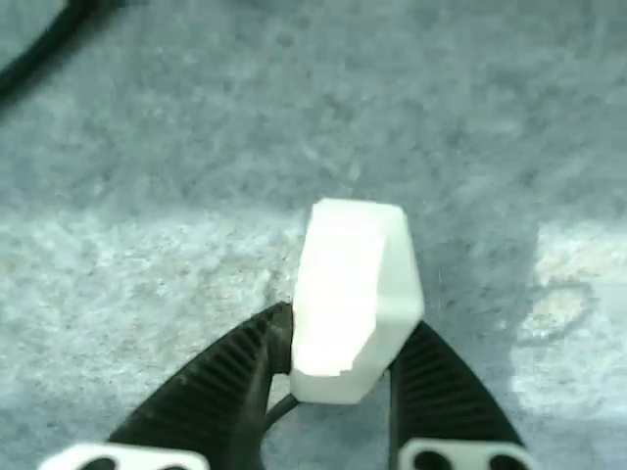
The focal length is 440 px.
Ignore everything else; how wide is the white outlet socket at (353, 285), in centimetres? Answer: 3.4 cm
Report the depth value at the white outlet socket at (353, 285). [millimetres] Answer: 107 mm
